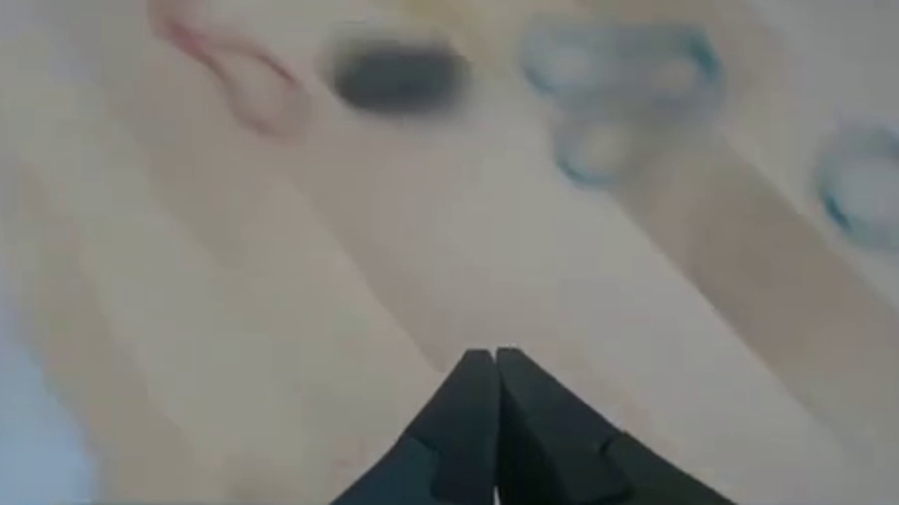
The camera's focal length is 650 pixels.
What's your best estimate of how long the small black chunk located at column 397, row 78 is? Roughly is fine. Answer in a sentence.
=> It's about 57 mm long.
